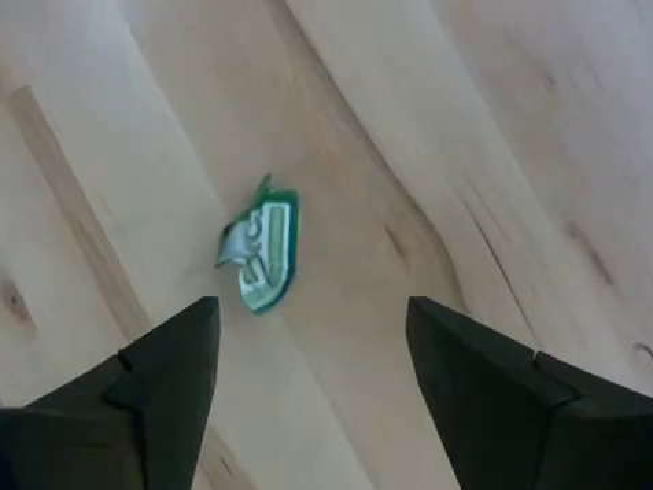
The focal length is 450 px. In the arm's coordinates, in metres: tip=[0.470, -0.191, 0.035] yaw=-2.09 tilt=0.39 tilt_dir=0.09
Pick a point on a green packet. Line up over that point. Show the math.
Green packet: at (262, 258)
Where the gripper would land: (340, 297)
Error right in the picture ~ -0.024 m
Error up in the picture ~ 0.013 m
Picture right, in the arm's axes = (cos(yaw), sin(yaw)) = (cos(-2.09), sin(-2.09)) = (-0.496, -0.868)
Picture up, in the arm's axes = (-sin(yaw), cos(yaw)) = (0.868, -0.496)
Move = error right * picture right + error up * picture up = -0.024 * (-0.496, -0.868) + 0.013 * (0.868, -0.496) = (0.023, 0.014) m
Goal = tip + move = (0.470, -0.191) + (0.023, 0.014) = (0.493, -0.177) m
Length of the move = sqrt(0.023**2 + 0.014**2) = 0.027 m
Already lined up (within 0.02 m)? 0.027 >= 0.02, so no
